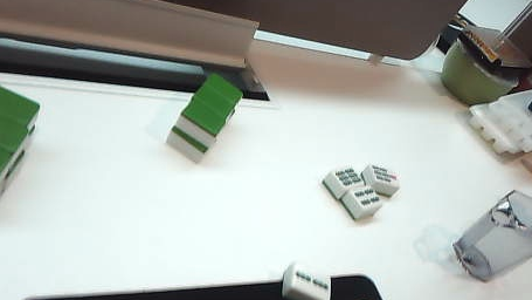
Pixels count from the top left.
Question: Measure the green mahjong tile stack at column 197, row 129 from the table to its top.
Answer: 44 millimetres

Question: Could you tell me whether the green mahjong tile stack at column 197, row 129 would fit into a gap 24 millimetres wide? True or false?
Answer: false

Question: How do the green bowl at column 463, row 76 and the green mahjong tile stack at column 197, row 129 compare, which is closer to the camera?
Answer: the green mahjong tile stack

